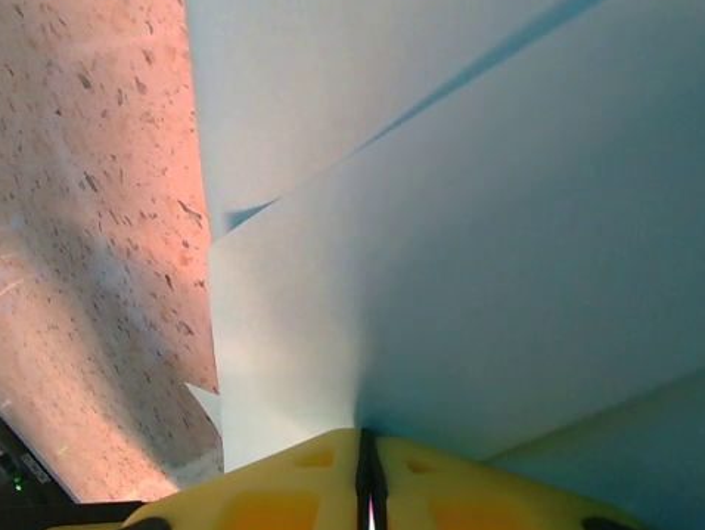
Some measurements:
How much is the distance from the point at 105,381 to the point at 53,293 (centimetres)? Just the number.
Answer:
3.4
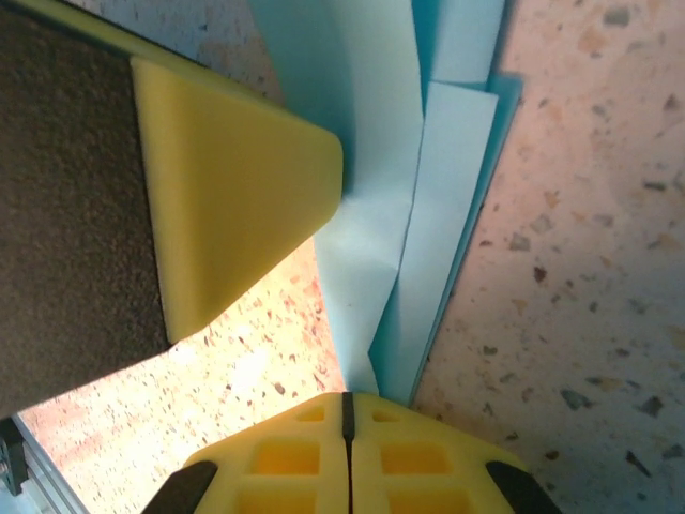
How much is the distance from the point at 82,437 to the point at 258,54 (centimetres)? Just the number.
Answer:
22.9
